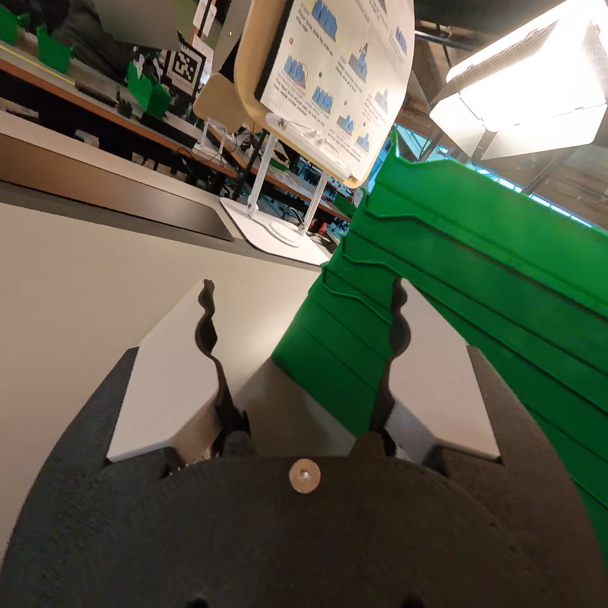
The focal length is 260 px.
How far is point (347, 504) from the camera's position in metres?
0.046

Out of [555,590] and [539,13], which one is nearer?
[555,590]

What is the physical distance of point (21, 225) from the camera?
18.6cm

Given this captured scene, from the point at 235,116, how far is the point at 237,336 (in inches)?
68.37

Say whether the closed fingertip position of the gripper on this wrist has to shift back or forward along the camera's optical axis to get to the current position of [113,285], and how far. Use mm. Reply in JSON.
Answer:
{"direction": "forward", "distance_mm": 40}

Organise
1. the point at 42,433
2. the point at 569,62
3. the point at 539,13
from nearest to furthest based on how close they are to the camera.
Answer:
the point at 42,433
the point at 569,62
the point at 539,13

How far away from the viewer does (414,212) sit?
0.458ft

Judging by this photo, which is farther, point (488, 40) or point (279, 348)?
point (488, 40)

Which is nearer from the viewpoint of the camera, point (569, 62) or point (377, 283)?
point (377, 283)

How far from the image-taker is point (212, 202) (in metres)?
0.435

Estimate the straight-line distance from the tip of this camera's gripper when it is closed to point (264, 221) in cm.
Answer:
38.4

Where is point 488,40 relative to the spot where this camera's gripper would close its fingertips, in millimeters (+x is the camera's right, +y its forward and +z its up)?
(2002, 2611, 2837)

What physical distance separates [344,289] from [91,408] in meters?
0.144

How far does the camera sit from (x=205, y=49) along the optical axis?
3516 mm

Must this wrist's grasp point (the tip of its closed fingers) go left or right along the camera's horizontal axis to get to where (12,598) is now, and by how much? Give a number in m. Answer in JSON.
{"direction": "left", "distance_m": 0.046}

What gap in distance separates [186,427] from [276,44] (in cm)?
46.2

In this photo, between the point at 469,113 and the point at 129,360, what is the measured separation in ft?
2.927

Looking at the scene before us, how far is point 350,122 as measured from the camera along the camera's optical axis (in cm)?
47.1

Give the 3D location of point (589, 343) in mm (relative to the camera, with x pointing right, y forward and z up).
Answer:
(134, 120, -18)

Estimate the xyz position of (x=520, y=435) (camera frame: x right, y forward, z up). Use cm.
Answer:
(5.2, 6.1, -3.1)

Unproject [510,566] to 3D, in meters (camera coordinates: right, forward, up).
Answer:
(0.032, 0.040, -0.041)

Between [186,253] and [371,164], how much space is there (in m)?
0.469

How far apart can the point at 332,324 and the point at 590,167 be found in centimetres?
654.4

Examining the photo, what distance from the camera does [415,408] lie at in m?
0.067

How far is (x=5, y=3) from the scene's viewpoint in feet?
4.715

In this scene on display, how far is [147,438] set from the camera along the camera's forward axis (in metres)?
0.061

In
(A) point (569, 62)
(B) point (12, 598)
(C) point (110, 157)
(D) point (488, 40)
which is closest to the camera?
(B) point (12, 598)
